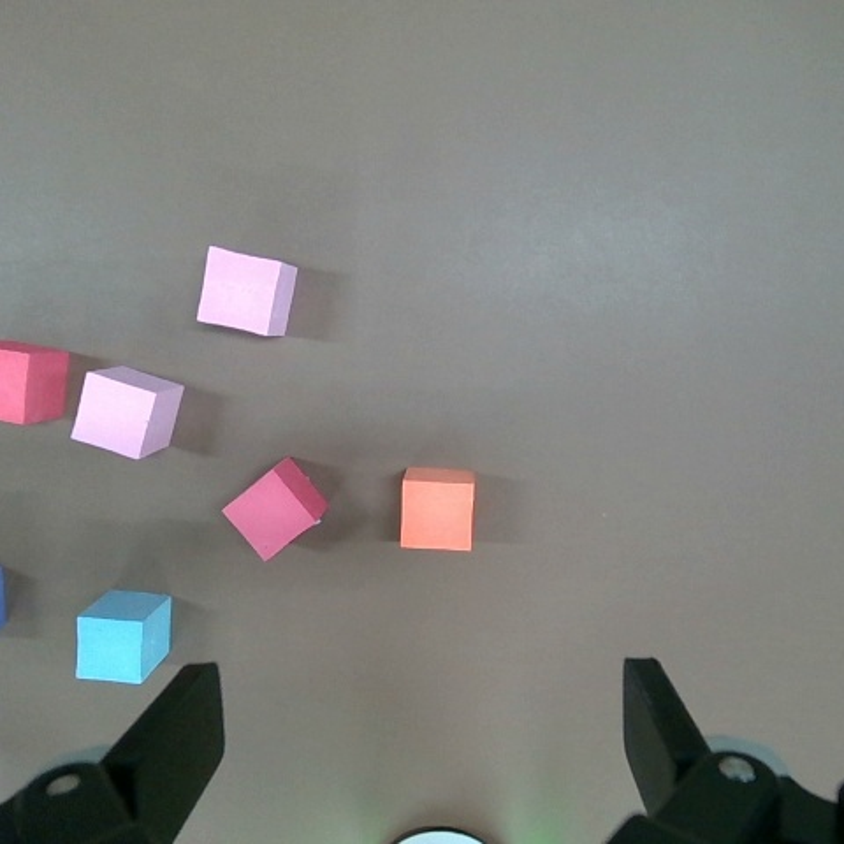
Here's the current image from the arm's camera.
In this gripper camera view, is the blue cube at (125, 628) too wide to fit between fingers that open to 100 mm? (yes/no)
no

Give the horizontal direction the blue cube at (125, 628) has to move in to be centred in the image.
right

Tell me whether the purple block at (125, 408) needs to go down or up in the image to reach the blue cube at (125, 628).
down

